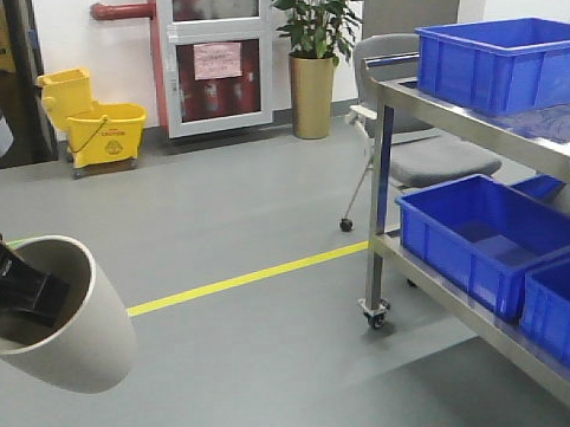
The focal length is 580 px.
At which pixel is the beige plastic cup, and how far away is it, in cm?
(91, 345), 35.2 cm
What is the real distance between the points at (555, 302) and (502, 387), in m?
0.596
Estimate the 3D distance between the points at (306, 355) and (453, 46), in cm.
107.3
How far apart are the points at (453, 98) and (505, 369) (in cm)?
93.9
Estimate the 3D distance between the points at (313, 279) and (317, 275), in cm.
2.7
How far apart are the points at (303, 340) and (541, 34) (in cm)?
124.9
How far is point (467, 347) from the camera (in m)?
1.975
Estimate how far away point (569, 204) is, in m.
1.895
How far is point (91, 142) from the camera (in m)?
3.257
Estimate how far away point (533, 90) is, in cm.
150.2
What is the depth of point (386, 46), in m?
2.492
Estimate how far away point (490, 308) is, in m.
1.535
